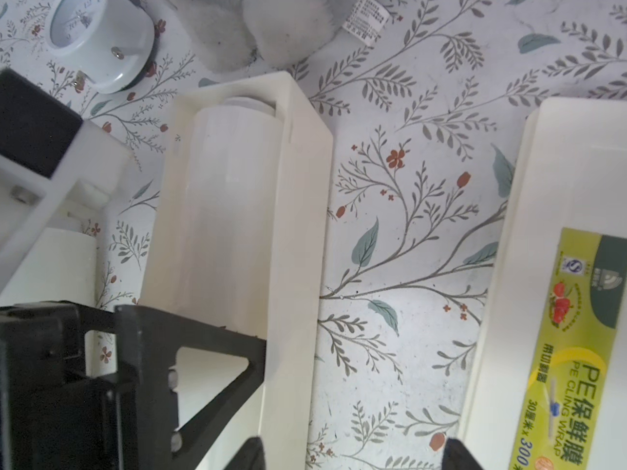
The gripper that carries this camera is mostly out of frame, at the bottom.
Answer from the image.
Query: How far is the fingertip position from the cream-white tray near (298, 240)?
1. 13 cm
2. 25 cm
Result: 1.
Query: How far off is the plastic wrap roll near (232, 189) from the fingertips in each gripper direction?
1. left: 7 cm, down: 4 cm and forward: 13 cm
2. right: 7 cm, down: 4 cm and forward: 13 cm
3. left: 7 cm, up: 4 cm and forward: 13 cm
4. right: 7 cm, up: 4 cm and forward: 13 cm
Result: 3.
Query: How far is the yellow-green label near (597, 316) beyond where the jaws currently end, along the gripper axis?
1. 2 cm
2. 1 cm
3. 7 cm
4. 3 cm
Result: 3.
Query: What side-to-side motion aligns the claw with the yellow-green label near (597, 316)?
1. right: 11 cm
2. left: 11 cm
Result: 1.
